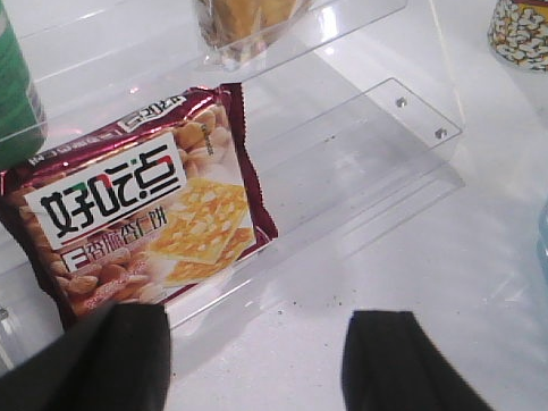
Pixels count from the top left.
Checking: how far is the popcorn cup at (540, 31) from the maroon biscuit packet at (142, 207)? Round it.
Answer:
about 15 inches
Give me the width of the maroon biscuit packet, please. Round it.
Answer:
about 5 inches
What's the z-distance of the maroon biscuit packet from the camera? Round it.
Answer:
about 12 inches
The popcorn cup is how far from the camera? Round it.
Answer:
about 19 inches
